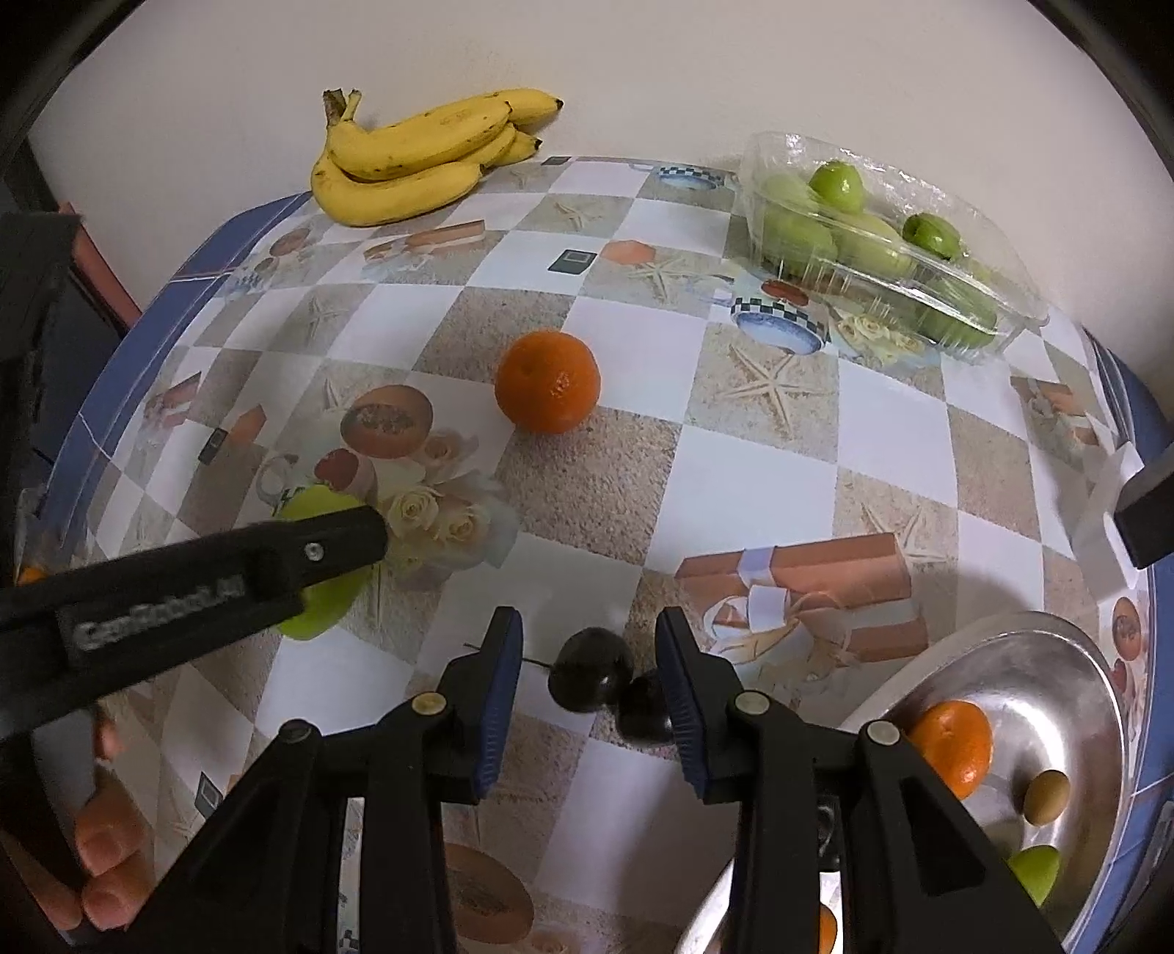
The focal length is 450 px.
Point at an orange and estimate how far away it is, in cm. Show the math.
Position in the image: (548, 376)
Edge pixels: (495, 381), (600, 381)
Size in pixels = 600 - 495 = 105 px
Real size ≈ 3.9 cm
Depth = focal length · real size / size in pixels = 450 · 3.9 / 105 = 16.7 cm
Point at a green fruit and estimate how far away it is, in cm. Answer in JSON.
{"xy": [328, 601], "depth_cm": 12.8}
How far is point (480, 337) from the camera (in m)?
0.210
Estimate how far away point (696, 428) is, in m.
0.177
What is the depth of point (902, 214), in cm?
20.4
